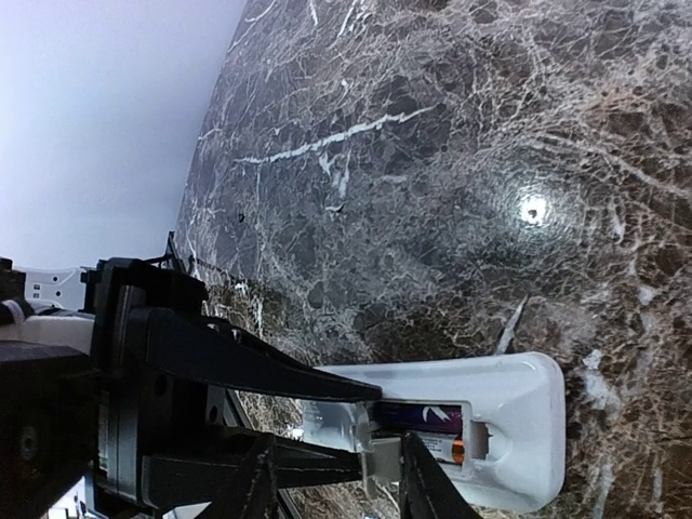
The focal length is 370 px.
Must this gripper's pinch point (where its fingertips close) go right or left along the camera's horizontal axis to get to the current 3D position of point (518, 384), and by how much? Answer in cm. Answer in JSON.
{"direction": "right", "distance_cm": 5.0}

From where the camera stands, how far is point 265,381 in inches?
4.36

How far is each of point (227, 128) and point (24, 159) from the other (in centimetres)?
41.2

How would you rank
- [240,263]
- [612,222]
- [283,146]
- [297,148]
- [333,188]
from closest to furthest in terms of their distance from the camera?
[612,222], [333,188], [297,148], [283,146], [240,263]

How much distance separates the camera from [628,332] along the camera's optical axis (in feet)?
0.265

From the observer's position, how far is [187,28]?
540 mm

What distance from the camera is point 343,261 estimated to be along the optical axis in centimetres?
19.7

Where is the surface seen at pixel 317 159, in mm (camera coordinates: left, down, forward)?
(12, -66, 236)

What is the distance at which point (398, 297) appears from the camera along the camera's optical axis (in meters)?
0.160

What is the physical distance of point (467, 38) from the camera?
0.465 feet

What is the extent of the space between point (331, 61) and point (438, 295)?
191 mm

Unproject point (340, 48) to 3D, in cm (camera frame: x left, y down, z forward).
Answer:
(-0.3, -15.1, 23.5)

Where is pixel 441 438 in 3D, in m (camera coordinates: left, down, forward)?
(-0.034, 0.058, 0.107)

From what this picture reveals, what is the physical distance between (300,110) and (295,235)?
0.102 metres

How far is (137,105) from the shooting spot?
0.550m

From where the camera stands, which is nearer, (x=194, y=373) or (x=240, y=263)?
(x=194, y=373)

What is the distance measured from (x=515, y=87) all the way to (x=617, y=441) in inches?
5.01

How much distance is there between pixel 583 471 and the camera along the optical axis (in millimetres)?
82

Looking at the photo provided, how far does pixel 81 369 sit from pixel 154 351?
0.107 ft

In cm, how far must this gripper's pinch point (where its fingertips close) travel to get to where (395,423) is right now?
3.6

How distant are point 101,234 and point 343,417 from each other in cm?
64.4

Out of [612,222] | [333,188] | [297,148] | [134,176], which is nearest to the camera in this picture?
[612,222]

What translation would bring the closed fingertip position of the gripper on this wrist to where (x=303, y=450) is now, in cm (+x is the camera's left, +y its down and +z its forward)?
(1.2, 1.5, 2.5)

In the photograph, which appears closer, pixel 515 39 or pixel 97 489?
pixel 97 489

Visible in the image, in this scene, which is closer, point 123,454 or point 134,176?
point 123,454

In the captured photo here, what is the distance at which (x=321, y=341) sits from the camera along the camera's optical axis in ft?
0.667

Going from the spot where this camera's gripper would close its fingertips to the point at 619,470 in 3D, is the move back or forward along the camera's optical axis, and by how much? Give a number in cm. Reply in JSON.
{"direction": "back", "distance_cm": 2.1}
